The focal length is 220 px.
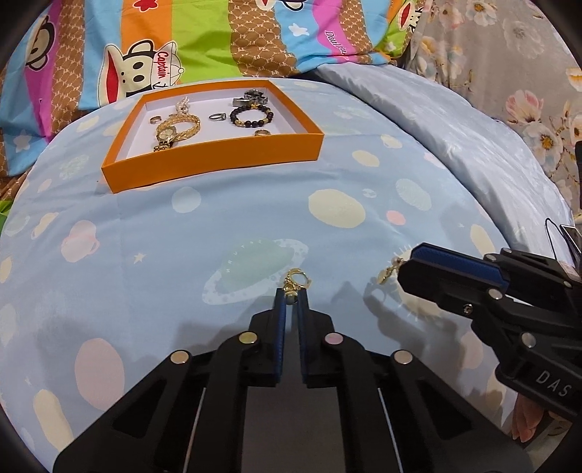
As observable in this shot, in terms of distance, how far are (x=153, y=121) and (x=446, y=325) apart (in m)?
0.40

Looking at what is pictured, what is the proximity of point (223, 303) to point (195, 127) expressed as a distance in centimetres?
20.2

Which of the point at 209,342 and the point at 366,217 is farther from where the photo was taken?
the point at 366,217

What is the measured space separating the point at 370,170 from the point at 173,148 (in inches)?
7.65

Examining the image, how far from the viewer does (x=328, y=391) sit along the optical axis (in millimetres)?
102

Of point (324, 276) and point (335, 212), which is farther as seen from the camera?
point (335, 212)

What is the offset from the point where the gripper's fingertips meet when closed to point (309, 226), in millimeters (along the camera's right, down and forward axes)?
(14, -42, 35)

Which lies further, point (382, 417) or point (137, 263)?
point (137, 263)

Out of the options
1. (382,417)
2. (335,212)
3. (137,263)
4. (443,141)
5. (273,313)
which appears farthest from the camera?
(443,141)

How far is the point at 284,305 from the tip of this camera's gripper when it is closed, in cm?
2.8

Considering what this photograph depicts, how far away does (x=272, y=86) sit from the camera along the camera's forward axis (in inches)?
11.42

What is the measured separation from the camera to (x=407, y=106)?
344mm

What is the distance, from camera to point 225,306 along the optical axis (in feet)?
0.40

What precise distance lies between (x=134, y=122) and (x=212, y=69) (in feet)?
1.04

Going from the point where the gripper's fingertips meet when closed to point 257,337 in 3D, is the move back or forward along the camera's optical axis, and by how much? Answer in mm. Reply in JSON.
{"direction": "back", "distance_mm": 53}

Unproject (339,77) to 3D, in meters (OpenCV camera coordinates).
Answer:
(0.111, -0.364, 0.412)

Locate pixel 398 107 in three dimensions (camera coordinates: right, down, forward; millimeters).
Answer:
(200, -238, 331)

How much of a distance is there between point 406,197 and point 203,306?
0.21 meters

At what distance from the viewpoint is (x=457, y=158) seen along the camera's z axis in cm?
26.5

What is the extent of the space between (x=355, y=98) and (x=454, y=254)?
0.43 metres

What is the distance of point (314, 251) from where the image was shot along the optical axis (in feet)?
0.51

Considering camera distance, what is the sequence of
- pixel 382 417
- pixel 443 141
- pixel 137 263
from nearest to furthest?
pixel 382 417 < pixel 137 263 < pixel 443 141

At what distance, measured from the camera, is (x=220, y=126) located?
241 millimetres

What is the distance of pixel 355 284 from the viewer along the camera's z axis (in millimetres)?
143

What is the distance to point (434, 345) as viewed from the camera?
0.401ft

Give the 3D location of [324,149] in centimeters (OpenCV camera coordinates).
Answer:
(3.7, -9.7, 23.6)

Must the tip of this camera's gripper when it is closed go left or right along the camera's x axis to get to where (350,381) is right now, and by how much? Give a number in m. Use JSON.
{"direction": "right", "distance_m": 0.018}
